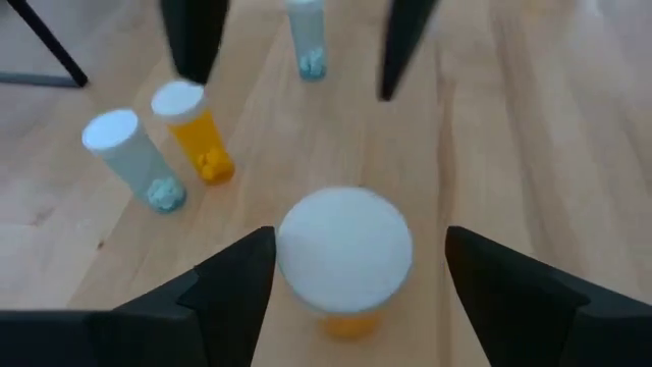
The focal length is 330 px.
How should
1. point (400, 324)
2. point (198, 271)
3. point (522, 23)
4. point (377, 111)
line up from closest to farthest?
point (198, 271) < point (400, 324) < point (377, 111) < point (522, 23)

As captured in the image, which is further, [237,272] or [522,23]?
[522,23]

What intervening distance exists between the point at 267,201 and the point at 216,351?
13.4 centimetres

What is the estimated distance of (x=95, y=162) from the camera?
223 millimetres

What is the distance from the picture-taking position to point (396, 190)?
0.643 ft

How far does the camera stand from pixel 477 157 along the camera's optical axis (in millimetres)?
205

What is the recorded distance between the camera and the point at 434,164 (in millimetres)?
204

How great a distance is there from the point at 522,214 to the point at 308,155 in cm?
13.0

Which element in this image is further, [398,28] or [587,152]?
[587,152]

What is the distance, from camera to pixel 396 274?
9.8 centimetres

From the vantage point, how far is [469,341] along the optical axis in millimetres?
148

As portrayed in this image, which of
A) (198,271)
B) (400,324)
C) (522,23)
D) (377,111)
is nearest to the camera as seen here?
(198,271)

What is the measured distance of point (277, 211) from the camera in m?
0.193

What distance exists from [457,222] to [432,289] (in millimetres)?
41

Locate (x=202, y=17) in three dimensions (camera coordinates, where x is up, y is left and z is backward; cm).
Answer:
(4.6, 3.5, -9.0)

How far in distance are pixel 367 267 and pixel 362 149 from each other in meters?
0.125

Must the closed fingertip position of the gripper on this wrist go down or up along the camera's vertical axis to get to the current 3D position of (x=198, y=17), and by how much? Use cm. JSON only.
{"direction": "up", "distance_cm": 6.4}

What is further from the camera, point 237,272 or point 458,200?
point 458,200

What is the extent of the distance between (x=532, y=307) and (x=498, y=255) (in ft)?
0.052

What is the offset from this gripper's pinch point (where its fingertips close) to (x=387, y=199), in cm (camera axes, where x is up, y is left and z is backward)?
(1.2, -2.4, -8.3)

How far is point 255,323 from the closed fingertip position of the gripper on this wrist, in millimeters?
41

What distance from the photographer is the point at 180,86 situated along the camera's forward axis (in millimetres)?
167

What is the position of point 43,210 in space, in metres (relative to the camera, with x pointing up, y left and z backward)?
(-0.015, 0.178, -0.204)

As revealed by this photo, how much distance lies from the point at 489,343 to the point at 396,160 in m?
0.138

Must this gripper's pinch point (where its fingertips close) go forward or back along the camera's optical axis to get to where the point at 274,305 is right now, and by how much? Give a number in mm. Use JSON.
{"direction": "forward", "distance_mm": 53}

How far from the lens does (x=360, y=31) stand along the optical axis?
28.9 cm

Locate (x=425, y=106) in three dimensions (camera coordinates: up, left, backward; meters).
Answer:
(0.057, -0.068, -0.233)
